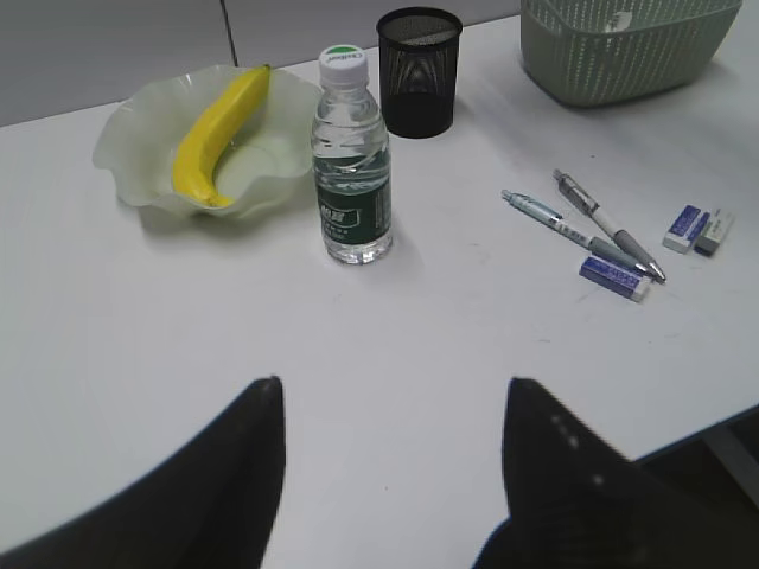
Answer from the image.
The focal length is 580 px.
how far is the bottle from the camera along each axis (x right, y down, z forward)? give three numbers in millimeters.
[-21, -87, 397]
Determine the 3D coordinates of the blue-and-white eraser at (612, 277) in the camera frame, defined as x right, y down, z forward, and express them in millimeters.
[180, 11, 453]
